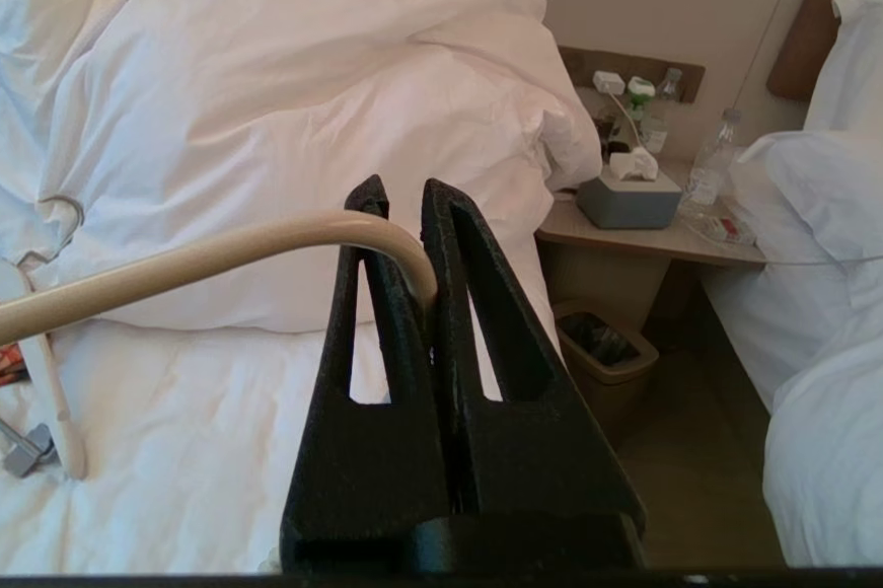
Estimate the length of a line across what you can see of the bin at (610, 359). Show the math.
Real span ≈ 24.3 cm
Opposite edges: (574, 300), (637, 402)
Span in pixels = √((637 - 574)² + (402 - 300)²) = 120 px
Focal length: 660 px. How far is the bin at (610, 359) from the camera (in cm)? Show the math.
Distance from the camera = focal length × real span / span in pixels = 660 × 24.3 / 120 = 133.7 cm
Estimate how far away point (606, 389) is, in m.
1.316
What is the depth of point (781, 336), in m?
1.164
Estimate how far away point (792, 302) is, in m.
1.149
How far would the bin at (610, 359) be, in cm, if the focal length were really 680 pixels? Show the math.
Distance from the camera = focal length × real span / span in pixels = 680 × 24.3 / 120 = 137.7 cm
